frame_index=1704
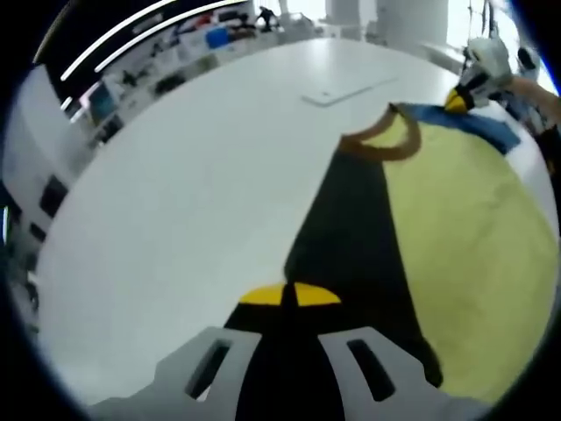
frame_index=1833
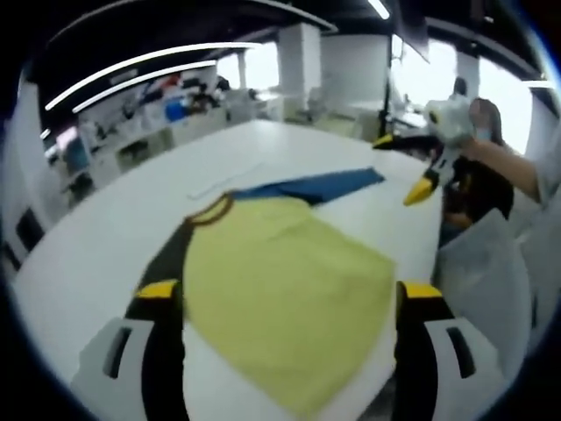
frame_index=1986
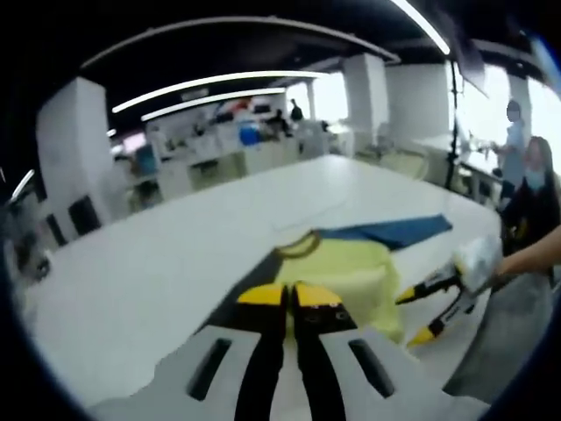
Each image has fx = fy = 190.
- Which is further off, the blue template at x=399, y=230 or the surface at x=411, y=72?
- The surface at x=411, y=72 is the more distant one.
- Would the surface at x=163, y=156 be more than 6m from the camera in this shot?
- No
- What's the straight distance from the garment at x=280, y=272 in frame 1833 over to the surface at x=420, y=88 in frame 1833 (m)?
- Around 4.342m, point to point.
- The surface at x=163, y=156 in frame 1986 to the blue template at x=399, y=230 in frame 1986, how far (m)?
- approx 4.512m
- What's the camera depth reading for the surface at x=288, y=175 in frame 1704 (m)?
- Somewhere near 0.179m.
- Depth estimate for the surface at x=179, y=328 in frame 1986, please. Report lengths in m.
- Roughly 0.265m from the viewpoint.
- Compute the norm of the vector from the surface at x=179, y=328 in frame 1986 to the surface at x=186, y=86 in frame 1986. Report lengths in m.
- 5.457m
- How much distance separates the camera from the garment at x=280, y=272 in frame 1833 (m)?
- 0.290m.
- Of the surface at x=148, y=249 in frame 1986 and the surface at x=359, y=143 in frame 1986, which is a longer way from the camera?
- The more distant is the surface at x=359, y=143 in frame 1986.
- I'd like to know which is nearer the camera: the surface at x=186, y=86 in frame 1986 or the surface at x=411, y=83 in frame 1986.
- The surface at x=411, y=83 in frame 1986 is the nearer one.
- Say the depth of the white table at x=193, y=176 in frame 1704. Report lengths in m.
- It's roughly 0.203m from the lens.
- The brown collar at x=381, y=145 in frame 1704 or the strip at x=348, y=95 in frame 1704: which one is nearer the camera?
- The brown collar is nearer.
